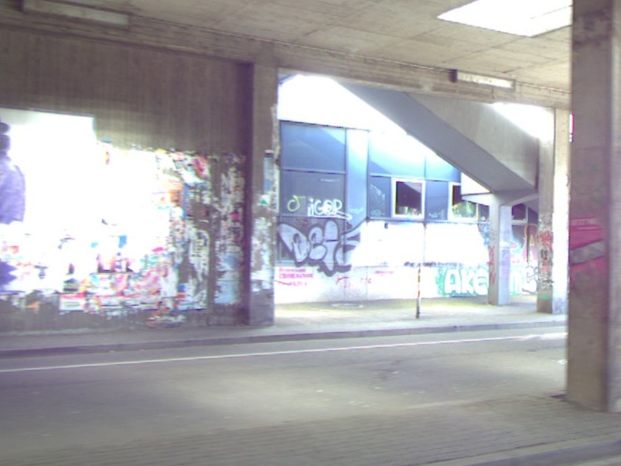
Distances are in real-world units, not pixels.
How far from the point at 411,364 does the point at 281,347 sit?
2.40 meters

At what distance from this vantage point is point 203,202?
13.4 metres

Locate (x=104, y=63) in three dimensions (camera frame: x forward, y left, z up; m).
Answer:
(12.64, 3.25, 2.60)

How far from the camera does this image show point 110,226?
12673mm

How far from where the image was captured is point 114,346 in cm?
1144

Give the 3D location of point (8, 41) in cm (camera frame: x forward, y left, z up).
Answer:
(1208, 451, 277)

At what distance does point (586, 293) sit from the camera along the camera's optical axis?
6217mm

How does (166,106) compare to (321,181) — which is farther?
(321,181)

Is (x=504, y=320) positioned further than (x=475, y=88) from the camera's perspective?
No

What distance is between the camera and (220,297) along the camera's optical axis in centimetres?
1347

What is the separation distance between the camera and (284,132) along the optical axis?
699 inches

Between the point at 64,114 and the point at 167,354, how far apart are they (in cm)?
425

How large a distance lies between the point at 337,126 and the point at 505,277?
6.39m

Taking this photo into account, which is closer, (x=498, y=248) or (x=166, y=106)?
(x=166, y=106)

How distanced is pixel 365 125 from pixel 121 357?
10.0m

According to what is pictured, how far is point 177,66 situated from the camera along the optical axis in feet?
43.1

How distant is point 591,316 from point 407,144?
13.4 meters

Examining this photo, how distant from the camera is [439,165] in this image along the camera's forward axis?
1965cm

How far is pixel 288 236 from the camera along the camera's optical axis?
17798 mm

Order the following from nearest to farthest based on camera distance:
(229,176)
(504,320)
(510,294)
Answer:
(229,176), (504,320), (510,294)

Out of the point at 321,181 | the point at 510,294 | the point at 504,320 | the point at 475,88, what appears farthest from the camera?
the point at 510,294

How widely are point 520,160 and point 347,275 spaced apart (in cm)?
491

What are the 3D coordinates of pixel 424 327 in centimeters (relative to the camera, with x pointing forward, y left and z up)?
(1379, -210, -166)
